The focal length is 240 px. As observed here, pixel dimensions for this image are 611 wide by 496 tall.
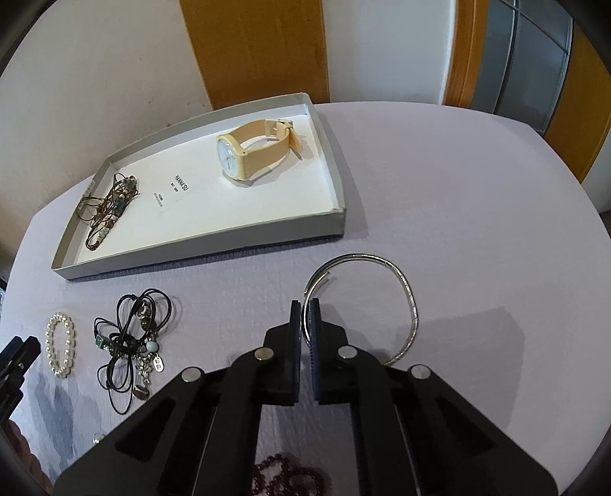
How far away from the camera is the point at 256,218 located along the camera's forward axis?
0.170m

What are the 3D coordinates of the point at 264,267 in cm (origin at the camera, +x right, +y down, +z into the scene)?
(-2.7, 1.0, 14.9)

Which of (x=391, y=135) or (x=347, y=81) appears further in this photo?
(x=347, y=81)

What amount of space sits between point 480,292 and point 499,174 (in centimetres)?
15.6

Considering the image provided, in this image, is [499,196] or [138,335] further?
[499,196]

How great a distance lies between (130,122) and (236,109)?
0.201 m

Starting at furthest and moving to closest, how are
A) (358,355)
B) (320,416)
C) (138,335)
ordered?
(138,335), (320,416), (358,355)

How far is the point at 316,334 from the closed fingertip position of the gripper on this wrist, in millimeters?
36

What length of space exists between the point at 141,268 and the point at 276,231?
4.70 inches

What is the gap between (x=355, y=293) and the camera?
0.442 ft

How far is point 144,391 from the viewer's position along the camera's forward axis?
4.21 inches

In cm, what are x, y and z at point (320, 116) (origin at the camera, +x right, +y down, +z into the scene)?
(1.6, -15.9, 24.7)

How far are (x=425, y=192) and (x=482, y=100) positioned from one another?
0.334 meters

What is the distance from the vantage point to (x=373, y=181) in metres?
0.182

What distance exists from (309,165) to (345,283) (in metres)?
0.112

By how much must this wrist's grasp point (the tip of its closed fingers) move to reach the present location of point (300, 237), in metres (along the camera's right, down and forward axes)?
(-0.005, -0.045, 0.020)

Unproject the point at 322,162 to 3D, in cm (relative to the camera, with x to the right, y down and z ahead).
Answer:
(1.3, -7.6, 19.2)

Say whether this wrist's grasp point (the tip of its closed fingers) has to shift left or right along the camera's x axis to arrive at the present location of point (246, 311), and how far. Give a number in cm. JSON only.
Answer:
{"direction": "left", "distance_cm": 3.7}

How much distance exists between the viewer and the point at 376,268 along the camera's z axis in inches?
5.60

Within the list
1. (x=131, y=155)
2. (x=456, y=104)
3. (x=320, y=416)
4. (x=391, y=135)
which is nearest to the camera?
(x=320, y=416)

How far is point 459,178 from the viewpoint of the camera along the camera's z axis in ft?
0.591

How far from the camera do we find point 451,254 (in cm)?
14.2

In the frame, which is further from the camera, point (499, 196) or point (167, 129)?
point (167, 129)

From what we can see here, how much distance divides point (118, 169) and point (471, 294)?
1.410ft

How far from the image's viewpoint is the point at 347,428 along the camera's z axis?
0.314 feet

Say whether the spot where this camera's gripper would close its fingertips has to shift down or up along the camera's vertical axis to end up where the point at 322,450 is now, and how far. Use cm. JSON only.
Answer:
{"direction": "down", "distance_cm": 6.7}

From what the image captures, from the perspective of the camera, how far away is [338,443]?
0.301 feet
